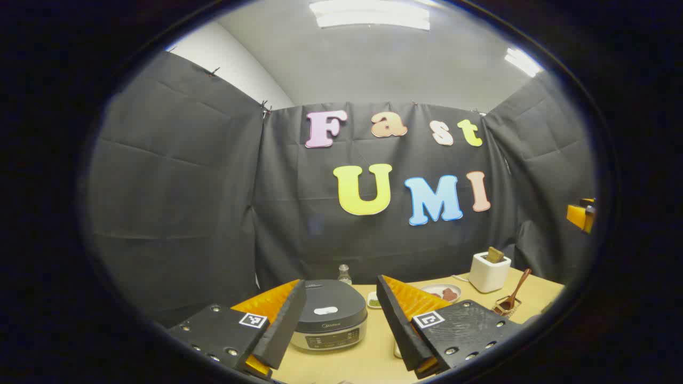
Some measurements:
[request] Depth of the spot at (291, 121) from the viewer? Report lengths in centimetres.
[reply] 117.7
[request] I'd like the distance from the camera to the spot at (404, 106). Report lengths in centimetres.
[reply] 116.2
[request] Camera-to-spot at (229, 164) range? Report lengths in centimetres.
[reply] 85.5
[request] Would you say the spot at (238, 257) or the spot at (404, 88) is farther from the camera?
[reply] spot at (404, 88)
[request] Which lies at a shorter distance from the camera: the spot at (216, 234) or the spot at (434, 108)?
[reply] spot at (216, 234)
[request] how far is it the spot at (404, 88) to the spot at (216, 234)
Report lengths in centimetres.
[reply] 344.7
